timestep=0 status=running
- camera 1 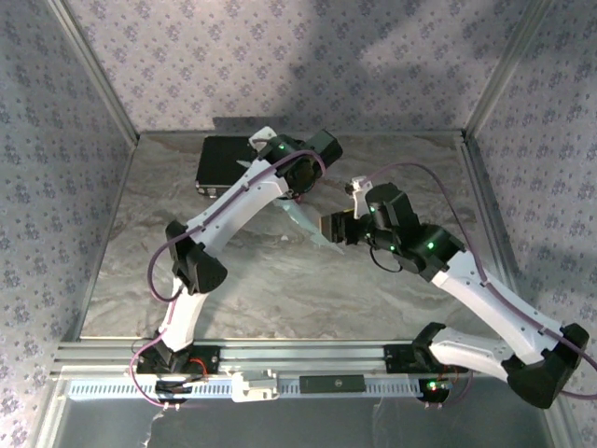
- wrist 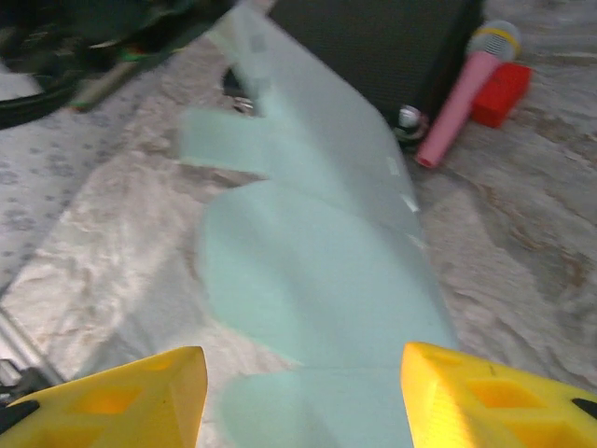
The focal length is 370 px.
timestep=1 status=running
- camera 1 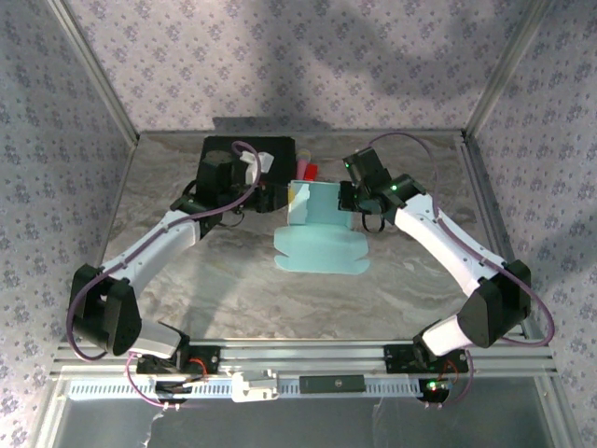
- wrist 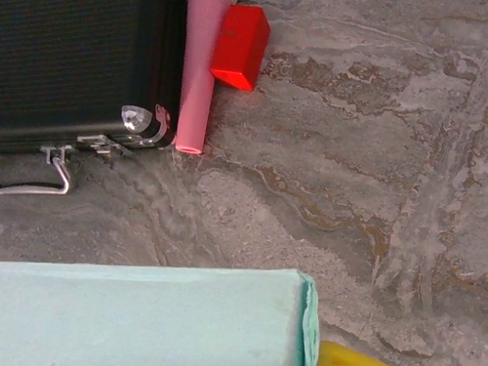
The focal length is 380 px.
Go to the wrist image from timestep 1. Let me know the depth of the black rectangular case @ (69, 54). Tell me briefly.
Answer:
The depth is 11.7 inches.
